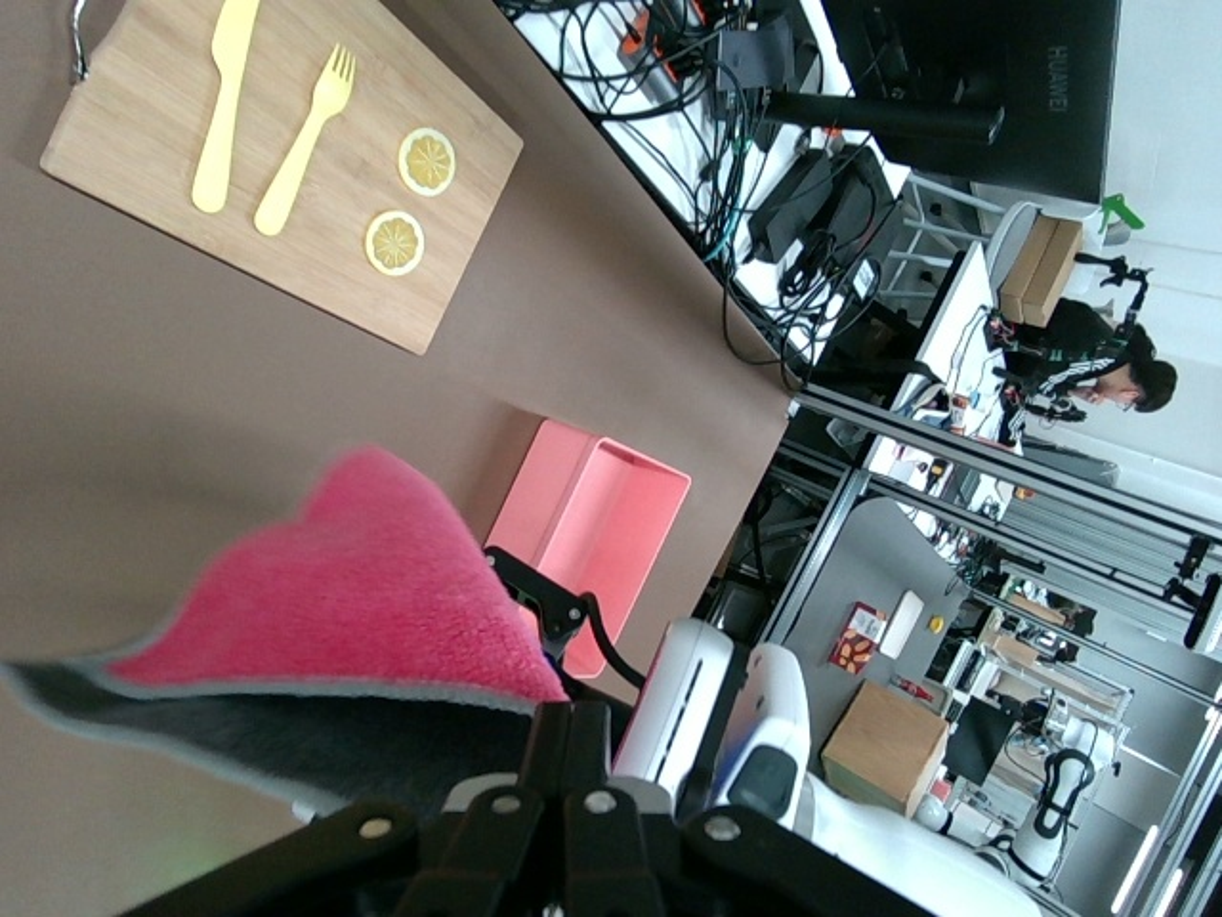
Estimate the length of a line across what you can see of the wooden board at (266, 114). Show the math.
True span ~ 33.8 cm
Endpoints: (108, 37), (485, 221)
Apparent span = sqrt((485 - 108)**2 + (221 - 37)**2) = 420 px
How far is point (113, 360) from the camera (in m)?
0.557
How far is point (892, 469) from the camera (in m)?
2.197
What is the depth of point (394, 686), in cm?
18.2
